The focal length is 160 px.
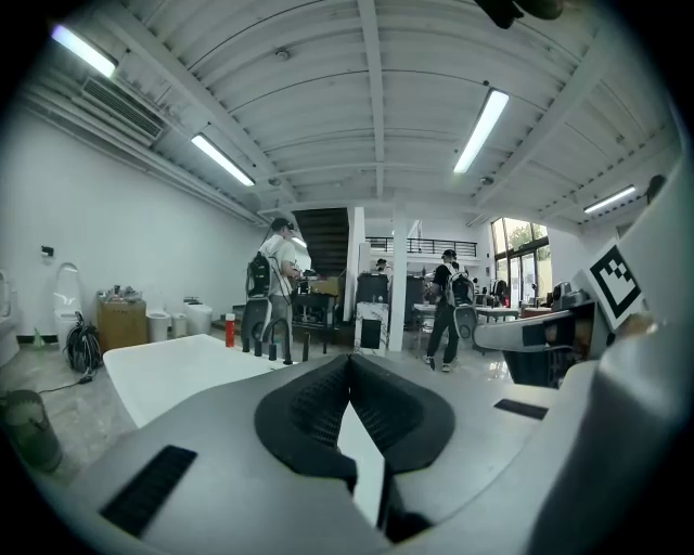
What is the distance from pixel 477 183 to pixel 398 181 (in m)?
1.75

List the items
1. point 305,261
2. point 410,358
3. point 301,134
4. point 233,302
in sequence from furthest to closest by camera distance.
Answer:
point 305,261 → point 233,302 → point 410,358 → point 301,134

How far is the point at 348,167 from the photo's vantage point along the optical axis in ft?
9.44

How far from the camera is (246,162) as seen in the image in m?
2.52

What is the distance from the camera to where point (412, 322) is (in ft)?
11.33

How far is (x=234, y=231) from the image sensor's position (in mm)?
4241

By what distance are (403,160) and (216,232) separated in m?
4.69

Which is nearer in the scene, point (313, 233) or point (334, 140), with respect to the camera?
point (334, 140)

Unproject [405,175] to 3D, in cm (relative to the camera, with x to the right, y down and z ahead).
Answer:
(113.7, -204.2, 293.8)

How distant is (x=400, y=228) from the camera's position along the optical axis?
3.39 metres

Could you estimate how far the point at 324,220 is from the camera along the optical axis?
15.263 feet

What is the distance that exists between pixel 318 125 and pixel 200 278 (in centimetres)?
411.5

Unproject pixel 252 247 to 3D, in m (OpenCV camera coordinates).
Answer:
(-3.302, -0.959, 5.123)

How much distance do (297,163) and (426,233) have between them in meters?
8.94

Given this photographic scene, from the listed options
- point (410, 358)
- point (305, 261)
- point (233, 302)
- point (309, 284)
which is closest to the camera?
point (410, 358)

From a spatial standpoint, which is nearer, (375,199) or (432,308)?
(432,308)

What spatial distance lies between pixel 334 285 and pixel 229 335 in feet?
8.12

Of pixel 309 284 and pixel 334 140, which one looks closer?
pixel 334 140

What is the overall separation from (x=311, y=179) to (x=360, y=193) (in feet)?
3.78

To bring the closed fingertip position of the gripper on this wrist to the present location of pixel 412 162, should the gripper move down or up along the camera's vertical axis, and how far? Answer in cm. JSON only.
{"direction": "up", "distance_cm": 213.1}

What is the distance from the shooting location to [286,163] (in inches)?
107.56

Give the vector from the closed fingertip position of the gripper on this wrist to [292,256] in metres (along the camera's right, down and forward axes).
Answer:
(-0.644, -0.271, 1.681)

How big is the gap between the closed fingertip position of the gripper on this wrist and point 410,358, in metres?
3.21

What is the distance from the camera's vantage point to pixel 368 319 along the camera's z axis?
2.76 metres

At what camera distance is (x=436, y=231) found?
9.43 metres

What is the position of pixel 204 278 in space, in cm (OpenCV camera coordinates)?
(-359.8, 6.0, 333.6)

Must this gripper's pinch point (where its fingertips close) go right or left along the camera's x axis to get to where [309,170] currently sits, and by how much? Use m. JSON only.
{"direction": "left", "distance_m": 0.693}
